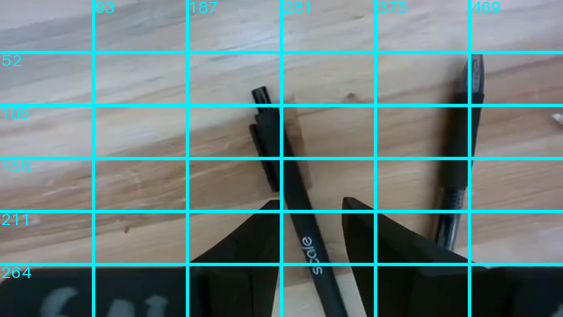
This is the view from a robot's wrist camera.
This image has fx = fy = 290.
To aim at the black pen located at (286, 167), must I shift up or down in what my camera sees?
up
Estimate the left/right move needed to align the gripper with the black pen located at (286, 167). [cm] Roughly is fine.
left by 1
